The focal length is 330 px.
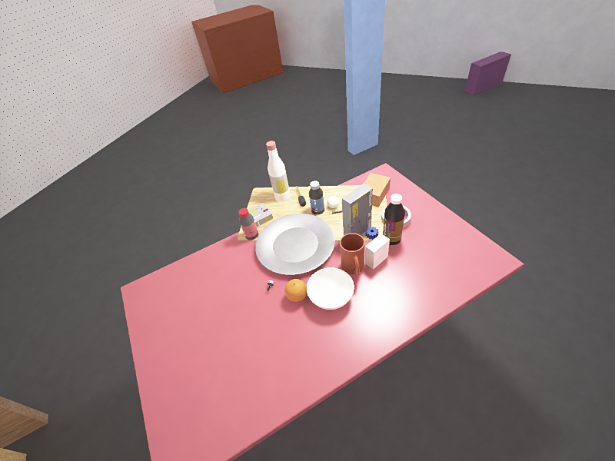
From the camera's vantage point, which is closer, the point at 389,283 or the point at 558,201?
the point at 389,283

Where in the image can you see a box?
(260, 214)

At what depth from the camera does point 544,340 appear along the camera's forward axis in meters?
1.416

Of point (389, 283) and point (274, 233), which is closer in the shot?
point (389, 283)

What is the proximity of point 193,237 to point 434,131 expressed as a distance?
2006 millimetres

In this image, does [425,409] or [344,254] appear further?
[425,409]

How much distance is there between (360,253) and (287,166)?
5.649 feet

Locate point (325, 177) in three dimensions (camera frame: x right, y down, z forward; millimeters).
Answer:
(131, -381, 2356)

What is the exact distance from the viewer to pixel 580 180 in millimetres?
2041

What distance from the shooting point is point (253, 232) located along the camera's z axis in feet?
3.543

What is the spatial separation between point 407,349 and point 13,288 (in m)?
2.302

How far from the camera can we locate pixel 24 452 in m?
1.352

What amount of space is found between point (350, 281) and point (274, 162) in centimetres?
48.2

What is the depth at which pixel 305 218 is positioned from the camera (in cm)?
112.2

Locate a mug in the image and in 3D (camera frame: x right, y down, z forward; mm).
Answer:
(352, 257), at (125, 74, 903)

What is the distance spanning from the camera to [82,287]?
6.299 feet

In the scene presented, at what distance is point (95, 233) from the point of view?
2.236 meters

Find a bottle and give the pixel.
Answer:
(393,220)

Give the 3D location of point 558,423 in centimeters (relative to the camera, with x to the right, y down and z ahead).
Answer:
(93.4, 71.9, 121.0)

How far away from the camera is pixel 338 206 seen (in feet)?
3.818
